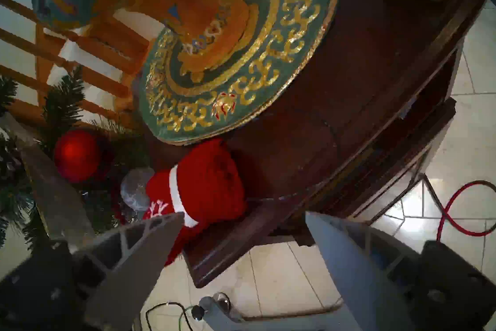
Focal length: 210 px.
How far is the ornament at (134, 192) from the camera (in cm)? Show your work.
True size ≈ 7.3 cm
Edge pixels: (133, 209), (138, 167)
Apparent size = √((138 - 133)² + (209 - 167)²) = 42 px
Distance = focal length × true size / apparent size = 210 × 7.3 / 42 = 36.5 cm
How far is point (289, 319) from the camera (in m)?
0.638
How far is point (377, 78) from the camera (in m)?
0.113
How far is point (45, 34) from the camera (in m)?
0.962
